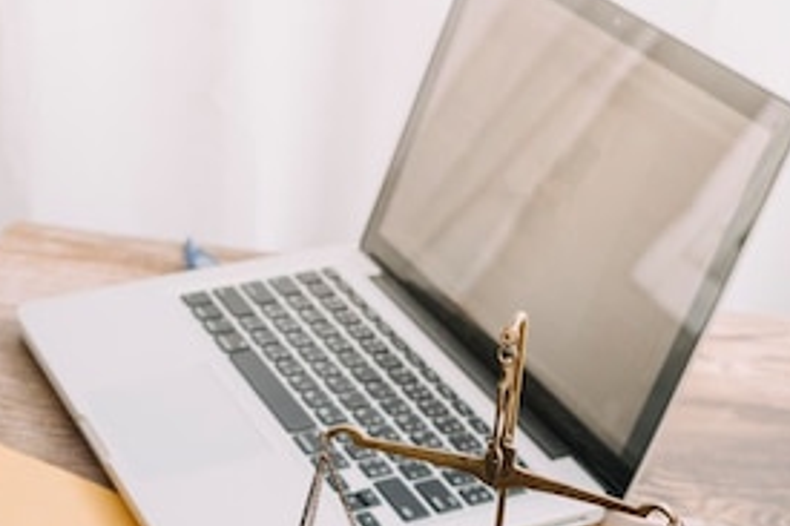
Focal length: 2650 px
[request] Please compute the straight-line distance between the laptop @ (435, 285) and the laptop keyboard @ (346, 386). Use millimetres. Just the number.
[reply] 84
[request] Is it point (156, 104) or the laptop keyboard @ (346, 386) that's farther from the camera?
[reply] point (156, 104)
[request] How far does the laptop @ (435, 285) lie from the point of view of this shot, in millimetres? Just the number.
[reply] 1190
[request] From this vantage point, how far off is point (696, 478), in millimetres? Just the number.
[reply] 1111
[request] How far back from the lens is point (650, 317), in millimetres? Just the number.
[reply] 1048
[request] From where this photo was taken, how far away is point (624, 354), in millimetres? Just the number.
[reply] 1059
